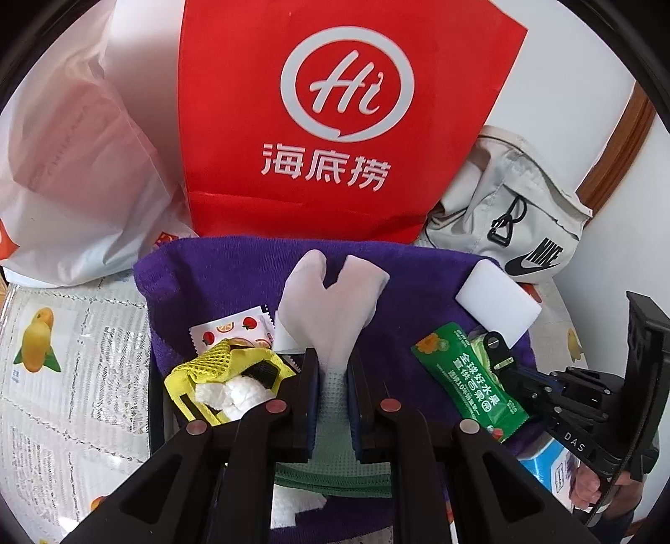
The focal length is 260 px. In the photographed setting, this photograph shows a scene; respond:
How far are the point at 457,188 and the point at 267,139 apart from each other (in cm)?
20.1

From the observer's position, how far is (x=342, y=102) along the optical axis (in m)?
0.132

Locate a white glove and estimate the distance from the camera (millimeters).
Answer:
(331, 302), 131 millimeters

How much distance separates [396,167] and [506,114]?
261mm

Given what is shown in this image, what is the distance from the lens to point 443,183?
7.69 inches

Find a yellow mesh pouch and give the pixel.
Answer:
[217, 367]

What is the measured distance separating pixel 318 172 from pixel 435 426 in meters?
0.176

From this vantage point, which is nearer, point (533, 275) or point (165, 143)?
point (165, 143)

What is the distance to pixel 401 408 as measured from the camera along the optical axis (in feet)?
0.245

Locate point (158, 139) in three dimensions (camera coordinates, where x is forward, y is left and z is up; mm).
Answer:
(146, 140, 122)

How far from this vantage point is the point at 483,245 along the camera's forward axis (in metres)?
0.255

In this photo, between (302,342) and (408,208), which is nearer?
(302,342)

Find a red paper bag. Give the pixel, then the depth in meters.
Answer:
(348, 113), 0.139 meters

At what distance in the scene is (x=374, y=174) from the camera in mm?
182

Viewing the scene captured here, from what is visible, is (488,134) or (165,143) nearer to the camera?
(165,143)

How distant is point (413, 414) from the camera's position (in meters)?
0.071

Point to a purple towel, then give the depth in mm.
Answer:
(234, 285), 189 mm

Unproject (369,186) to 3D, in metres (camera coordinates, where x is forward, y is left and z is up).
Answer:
(0.191, -0.031, 0.083)

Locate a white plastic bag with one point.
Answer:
(75, 168)

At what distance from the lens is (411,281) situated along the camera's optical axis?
24.5 centimetres

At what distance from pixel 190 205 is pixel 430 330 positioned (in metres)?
0.245

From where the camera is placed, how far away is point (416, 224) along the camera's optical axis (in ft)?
0.779
